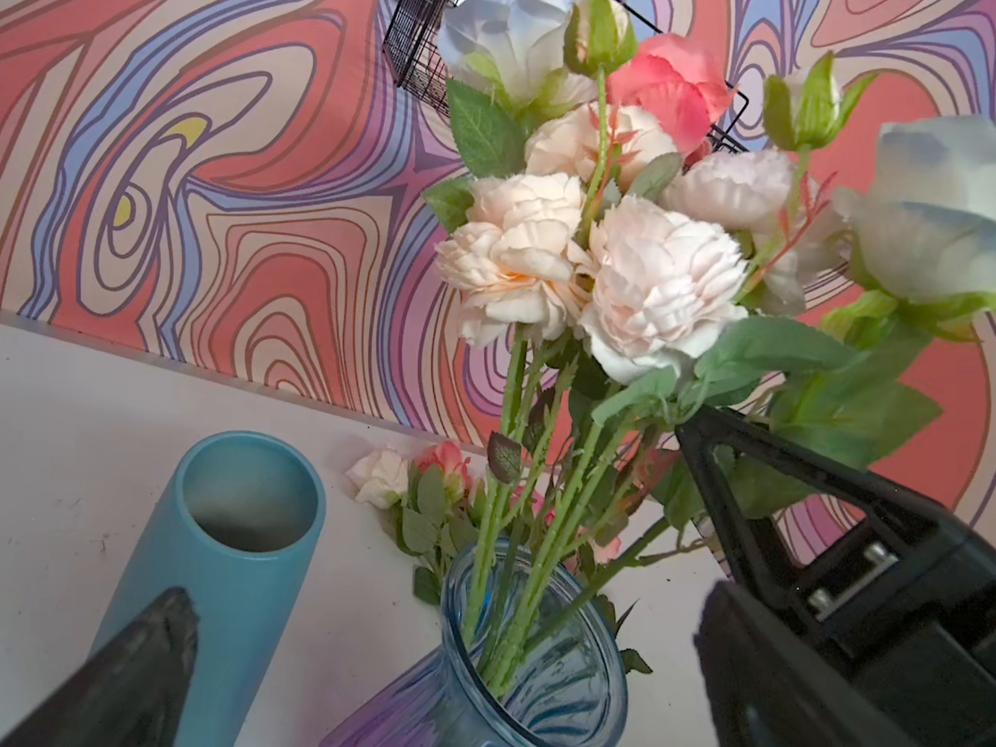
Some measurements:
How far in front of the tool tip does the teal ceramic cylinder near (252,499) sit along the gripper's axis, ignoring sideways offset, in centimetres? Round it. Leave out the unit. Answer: 16
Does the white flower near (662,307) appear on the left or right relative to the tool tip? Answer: right
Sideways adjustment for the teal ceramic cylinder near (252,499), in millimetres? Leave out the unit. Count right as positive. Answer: -99
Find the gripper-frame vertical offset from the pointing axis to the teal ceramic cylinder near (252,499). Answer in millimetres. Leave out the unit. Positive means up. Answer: -126
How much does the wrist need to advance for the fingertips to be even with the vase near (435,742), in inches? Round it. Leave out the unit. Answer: 3
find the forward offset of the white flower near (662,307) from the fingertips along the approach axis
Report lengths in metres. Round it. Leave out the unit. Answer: 0.11
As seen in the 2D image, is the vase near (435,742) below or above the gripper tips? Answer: below
